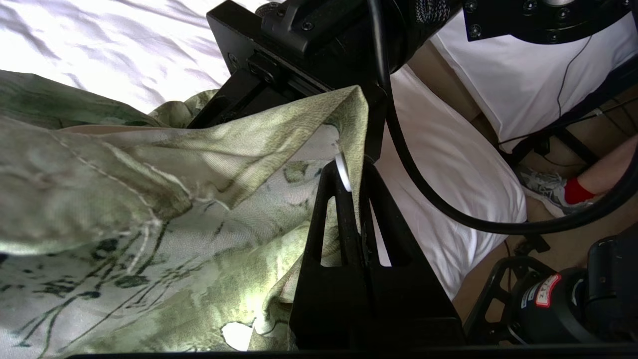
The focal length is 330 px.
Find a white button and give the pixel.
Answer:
[343, 171]

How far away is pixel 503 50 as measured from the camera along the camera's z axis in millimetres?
912

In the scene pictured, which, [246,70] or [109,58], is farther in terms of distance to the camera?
[109,58]

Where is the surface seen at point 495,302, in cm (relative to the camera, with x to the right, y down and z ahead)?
(21.7, 14.5, 39.0)

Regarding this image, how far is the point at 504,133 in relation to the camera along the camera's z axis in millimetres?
1094

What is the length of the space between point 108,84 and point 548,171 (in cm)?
146.1

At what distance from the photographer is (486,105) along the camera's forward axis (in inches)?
41.26

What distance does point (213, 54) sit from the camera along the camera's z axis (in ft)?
1.485

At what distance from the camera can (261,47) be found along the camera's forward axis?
151mm

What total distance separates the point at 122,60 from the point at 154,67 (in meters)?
0.039

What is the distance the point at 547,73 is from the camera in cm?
88.8

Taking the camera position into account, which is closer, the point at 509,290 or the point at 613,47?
the point at 509,290

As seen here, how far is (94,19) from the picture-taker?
1.409 ft

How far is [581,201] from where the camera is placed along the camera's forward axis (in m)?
1.123

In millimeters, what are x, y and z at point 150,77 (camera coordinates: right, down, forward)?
(-214, -137, 412)

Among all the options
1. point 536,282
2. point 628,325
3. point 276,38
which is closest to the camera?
point 276,38

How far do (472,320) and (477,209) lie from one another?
0.156 metres

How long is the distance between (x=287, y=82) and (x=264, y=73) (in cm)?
1.2
